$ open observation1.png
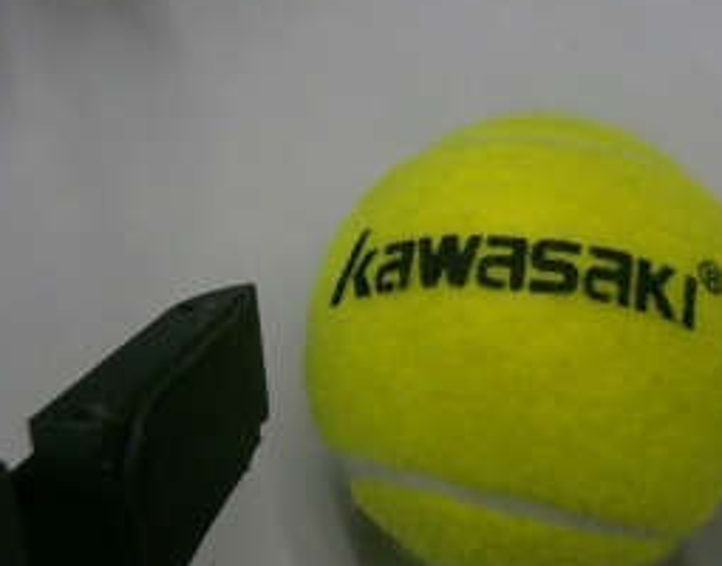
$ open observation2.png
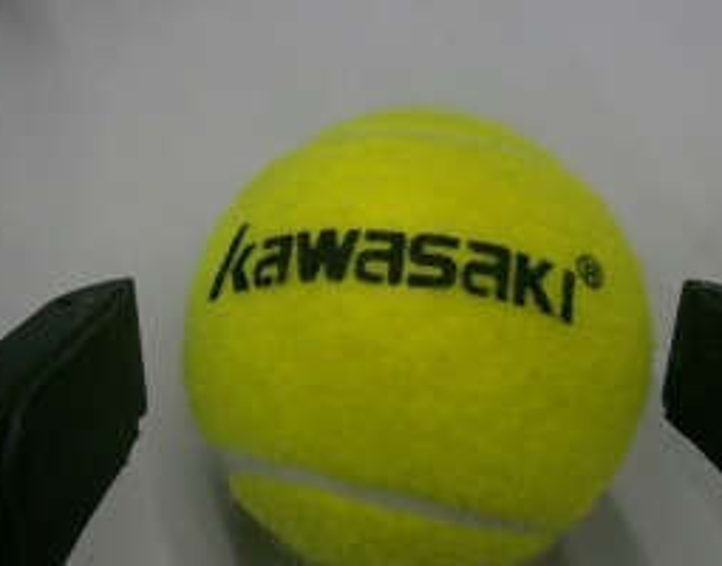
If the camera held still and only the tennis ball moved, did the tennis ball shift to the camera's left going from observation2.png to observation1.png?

no

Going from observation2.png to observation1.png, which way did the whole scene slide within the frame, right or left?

right

